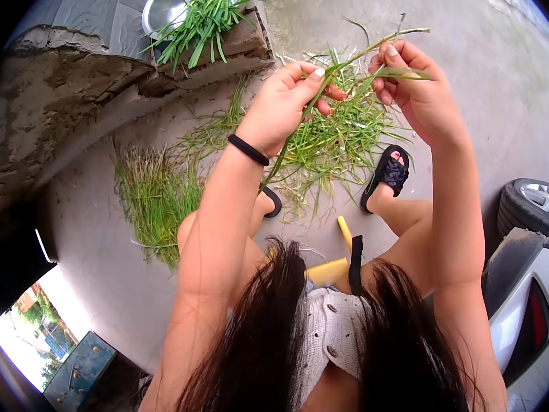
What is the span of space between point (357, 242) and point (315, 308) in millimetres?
313

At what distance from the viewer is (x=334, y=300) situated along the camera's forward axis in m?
0.298

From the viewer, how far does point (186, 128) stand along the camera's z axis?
2.336 ft

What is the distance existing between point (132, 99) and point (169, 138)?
0.857 ft

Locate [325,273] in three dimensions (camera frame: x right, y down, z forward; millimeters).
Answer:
(135, 181, 528)

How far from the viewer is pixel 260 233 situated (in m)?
0.799

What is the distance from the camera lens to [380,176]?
0.598 m

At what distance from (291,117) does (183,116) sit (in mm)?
692

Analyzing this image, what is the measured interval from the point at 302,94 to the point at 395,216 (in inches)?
14.35

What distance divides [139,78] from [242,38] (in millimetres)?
367

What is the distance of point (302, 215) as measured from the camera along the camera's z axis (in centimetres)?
75.7

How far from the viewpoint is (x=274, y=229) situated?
791mm

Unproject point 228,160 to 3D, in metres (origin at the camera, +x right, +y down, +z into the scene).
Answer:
(-0.044, -0.043, 0.195)

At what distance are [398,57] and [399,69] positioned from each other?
0.54 inches

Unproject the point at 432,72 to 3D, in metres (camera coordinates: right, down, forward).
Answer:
(0.144, -0.124, 0.122)

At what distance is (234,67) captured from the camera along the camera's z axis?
521mm

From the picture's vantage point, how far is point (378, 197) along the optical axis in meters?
0.580

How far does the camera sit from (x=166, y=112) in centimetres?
71.5
